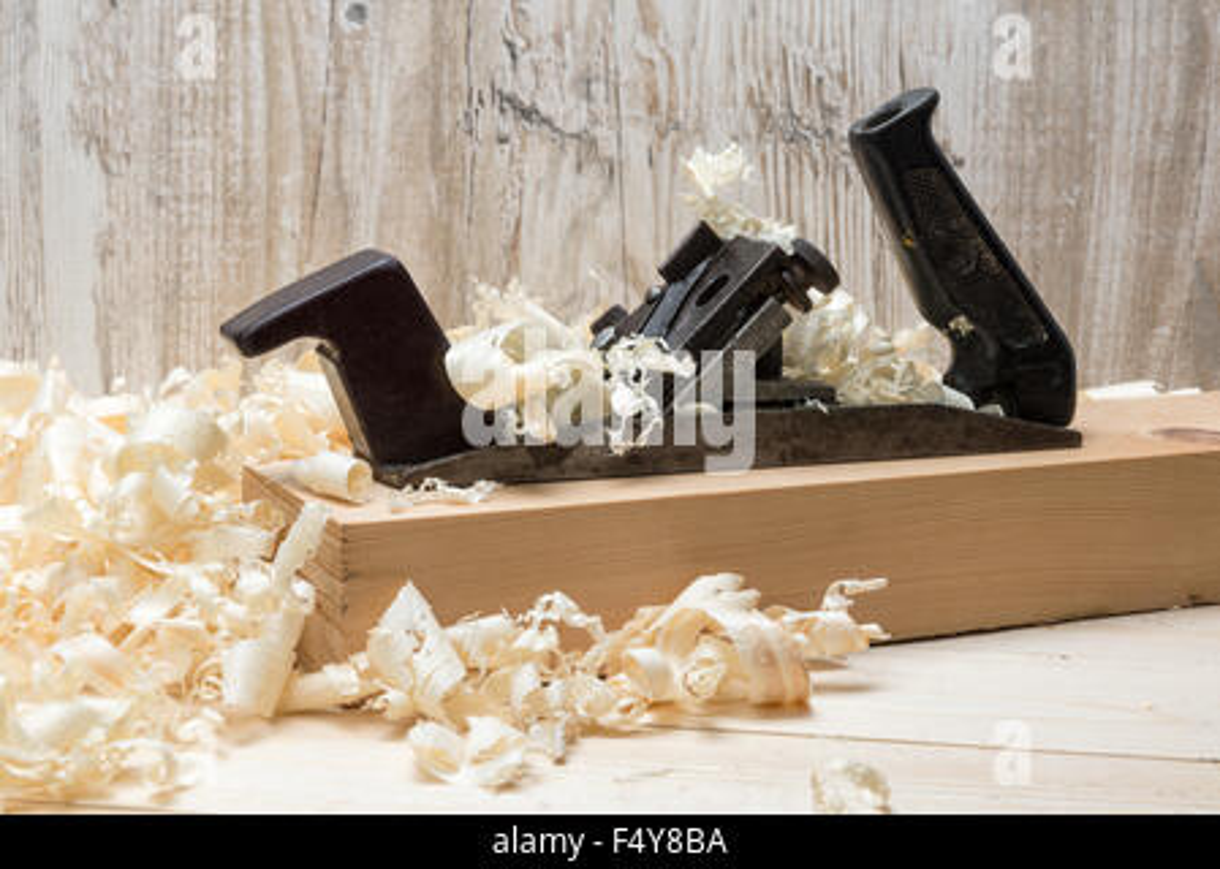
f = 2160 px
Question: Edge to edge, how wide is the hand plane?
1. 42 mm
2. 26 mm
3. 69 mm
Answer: 3

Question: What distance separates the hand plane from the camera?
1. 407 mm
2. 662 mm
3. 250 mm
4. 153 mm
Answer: 2

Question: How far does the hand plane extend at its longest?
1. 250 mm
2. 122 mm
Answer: 1

